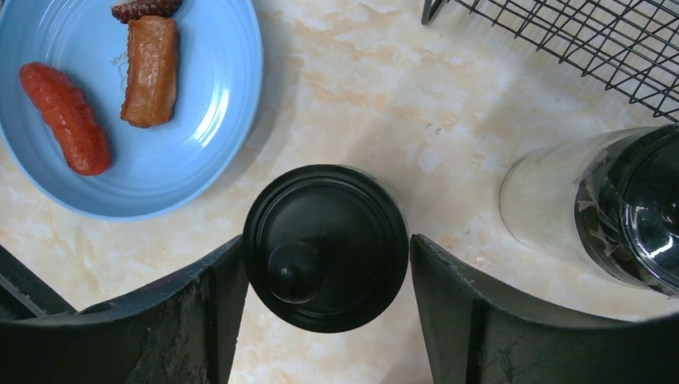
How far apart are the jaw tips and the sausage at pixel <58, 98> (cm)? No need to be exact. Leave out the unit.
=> 22
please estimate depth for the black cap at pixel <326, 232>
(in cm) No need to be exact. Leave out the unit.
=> 12
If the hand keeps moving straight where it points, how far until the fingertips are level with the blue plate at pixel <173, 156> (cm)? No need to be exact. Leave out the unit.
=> 10
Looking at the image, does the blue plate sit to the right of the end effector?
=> Nope
